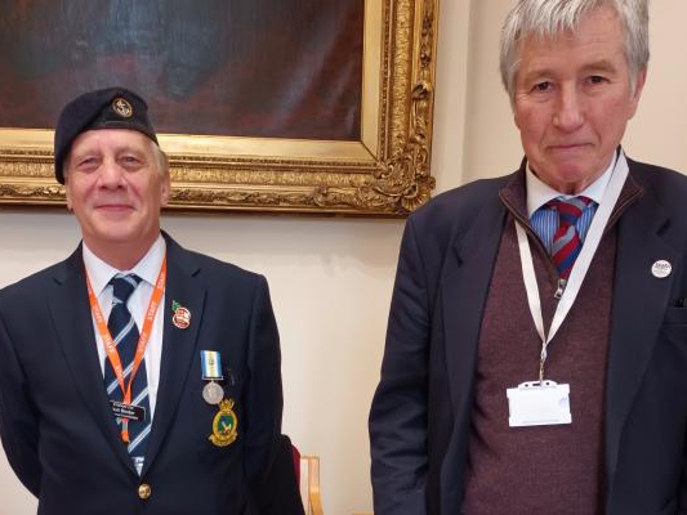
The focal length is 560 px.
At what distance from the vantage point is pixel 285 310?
236 cm

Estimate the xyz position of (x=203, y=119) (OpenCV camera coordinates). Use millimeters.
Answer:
(-537, -530, 2131)

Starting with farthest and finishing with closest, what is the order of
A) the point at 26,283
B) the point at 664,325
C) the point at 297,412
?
1. the point at 297,412
2. the point at 26,283
3. the point at 664,325

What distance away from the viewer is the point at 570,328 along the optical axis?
3.43 feet

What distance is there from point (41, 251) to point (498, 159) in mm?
1832

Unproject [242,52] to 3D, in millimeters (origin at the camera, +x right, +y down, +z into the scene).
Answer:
(-381, -779, 2118)

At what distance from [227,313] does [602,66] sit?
3.16 feet

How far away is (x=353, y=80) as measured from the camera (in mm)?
2176

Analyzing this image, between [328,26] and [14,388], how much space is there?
1.62m

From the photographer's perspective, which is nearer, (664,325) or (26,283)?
(664,325)

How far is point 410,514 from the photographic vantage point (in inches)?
46.0

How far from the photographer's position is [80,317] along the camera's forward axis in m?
1.30

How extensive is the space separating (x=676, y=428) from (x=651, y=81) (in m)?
0.98

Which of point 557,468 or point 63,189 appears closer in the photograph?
point 557,468

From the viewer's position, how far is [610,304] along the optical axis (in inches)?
41.1

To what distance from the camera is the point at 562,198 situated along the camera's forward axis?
111 centimetres

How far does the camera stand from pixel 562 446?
1037mm

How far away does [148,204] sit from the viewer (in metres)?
1.31

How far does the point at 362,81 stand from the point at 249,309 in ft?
3.77

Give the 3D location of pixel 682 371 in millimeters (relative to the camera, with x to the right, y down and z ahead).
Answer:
(590, 199, 993)

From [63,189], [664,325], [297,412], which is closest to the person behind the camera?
[664,325]

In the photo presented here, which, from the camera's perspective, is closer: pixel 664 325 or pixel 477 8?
pixel 664 325

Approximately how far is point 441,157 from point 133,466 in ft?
5.52
